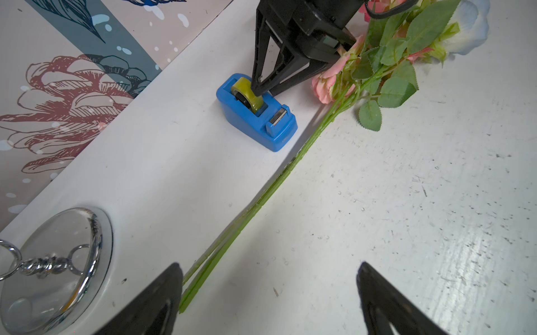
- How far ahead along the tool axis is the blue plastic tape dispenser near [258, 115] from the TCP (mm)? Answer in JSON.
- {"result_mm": 196}
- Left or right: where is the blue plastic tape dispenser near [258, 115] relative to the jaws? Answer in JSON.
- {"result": "left"}
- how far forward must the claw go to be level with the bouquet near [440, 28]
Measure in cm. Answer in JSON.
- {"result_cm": 20.7}
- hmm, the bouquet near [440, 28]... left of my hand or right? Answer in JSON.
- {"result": "right"}
